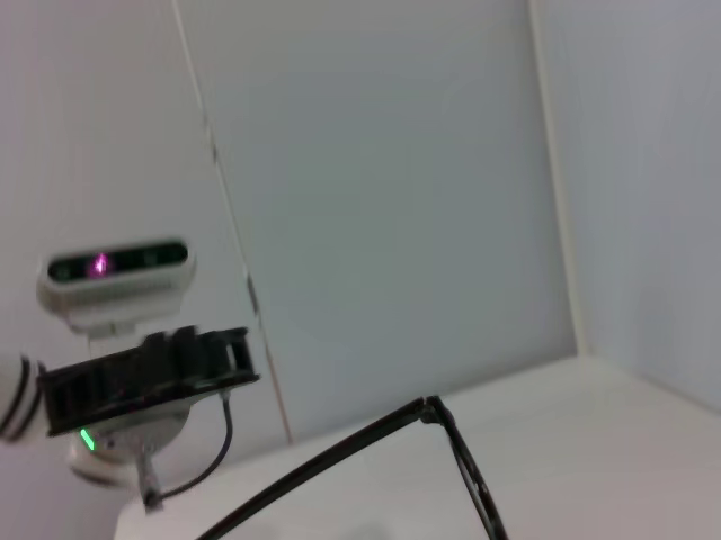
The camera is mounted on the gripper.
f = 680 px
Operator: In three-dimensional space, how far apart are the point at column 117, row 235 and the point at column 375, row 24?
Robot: approximately 14.4 inches
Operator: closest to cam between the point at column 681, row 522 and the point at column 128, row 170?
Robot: the point at column 681, row 522
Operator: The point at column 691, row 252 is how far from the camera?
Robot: approximately 26.9 inches
